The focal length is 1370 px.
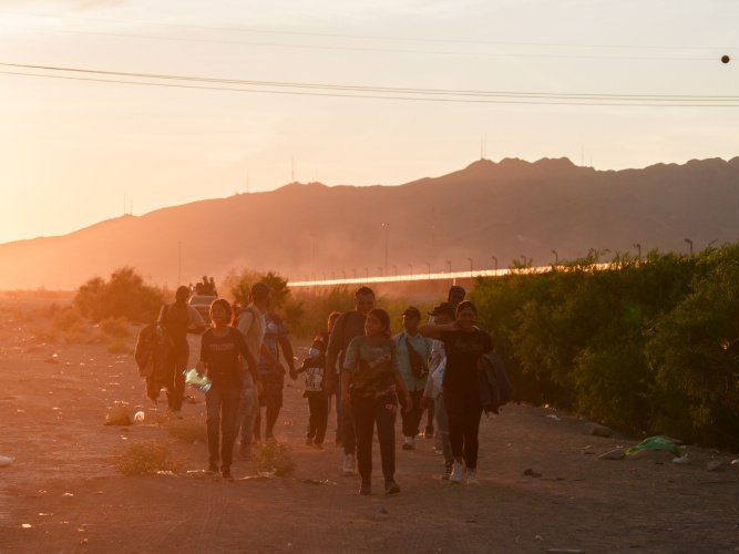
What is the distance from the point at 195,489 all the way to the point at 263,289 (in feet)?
10.3

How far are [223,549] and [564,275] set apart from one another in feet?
55.3

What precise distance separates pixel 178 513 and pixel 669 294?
12099 millimetres

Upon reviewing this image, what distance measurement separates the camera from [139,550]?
1053 centimetres

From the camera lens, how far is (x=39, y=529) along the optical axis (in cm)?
1149

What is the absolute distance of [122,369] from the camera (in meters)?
37.4

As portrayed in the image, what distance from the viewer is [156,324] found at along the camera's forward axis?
873 inches

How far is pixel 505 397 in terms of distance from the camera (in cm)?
1516

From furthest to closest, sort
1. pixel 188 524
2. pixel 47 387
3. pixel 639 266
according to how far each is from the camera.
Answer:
pixel 47 387
pixel 639 266
pixel 188 524

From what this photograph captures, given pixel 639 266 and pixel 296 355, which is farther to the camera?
pixel 296 355

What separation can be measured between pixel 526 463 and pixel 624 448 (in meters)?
2.61

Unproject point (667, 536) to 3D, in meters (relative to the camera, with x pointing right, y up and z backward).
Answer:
(2.63, -2.29, -12.09)

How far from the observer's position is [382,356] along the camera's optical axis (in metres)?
14.2

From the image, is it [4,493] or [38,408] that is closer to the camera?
[4,493]

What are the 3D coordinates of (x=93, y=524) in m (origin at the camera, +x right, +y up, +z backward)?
(-2.37, -2.13, -11.75)

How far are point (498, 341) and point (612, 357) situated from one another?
22.7ft

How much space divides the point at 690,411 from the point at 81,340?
38.6 meters

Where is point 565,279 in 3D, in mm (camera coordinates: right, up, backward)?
(3793, -54, -26500)

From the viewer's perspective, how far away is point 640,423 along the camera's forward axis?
23055 millimetres

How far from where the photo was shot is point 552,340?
26246 mm

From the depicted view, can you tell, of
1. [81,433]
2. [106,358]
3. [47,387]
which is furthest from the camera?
[106,358]

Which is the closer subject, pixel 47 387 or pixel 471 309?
pixel 471 309

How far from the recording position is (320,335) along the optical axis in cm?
1820
